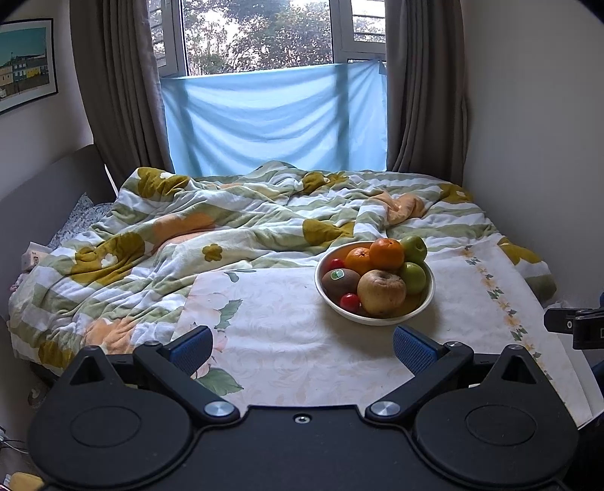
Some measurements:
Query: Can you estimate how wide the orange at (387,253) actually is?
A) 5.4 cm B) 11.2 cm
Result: A) 5.4 cm
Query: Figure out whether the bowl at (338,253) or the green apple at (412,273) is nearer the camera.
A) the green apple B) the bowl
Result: A) the green apple
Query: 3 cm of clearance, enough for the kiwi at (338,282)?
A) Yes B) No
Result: B) No
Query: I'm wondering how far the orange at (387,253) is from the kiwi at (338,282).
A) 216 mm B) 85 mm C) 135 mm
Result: B) 85 mm
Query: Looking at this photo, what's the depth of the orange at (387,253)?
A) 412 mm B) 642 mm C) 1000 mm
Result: A) 412 mm
